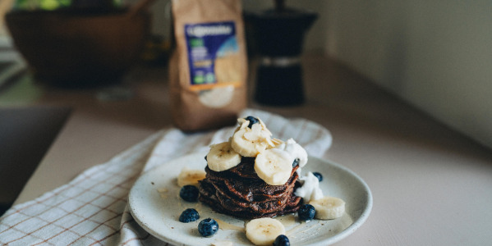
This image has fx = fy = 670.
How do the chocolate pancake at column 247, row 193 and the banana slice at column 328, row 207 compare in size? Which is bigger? The chocolate pancake
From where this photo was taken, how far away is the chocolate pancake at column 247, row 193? 61.6 centimetres
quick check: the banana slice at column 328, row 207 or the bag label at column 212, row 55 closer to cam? The banana slice
